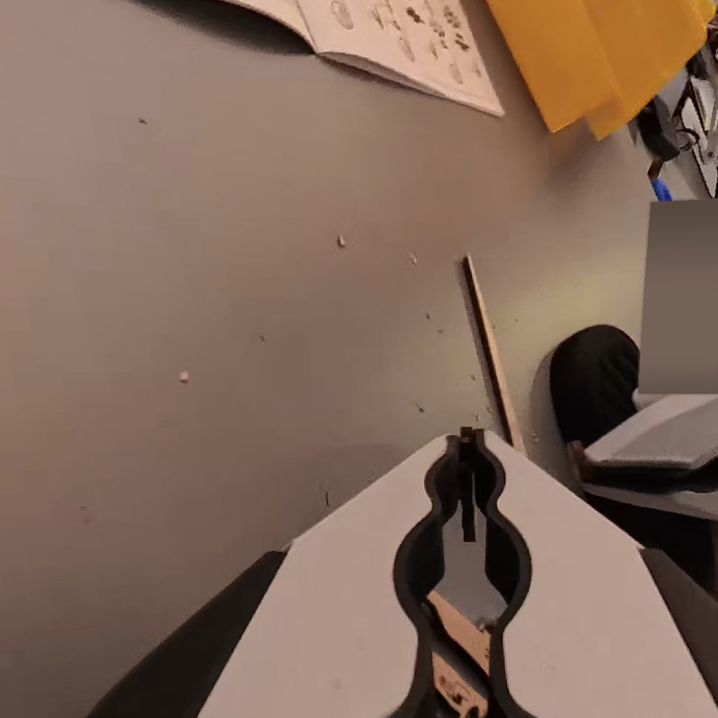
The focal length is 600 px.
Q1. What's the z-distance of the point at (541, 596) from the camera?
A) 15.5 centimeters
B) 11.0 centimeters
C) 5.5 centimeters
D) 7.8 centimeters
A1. D) 7.8 centimeters

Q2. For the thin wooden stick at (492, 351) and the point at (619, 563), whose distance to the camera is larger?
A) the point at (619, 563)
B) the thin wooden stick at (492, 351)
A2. B) the thin wooden stick at (492, 351)

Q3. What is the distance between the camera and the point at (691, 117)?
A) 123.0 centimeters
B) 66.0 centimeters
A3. A) 123.0 centimeters

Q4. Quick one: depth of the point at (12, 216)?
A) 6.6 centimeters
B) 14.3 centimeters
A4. B) 14.3 centimeters

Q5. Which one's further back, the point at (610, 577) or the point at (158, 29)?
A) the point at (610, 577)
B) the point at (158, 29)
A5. B) the point at (158, 29)

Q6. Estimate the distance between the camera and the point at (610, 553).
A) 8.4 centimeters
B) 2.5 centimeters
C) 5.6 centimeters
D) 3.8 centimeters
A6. A) 8.4 centimeters

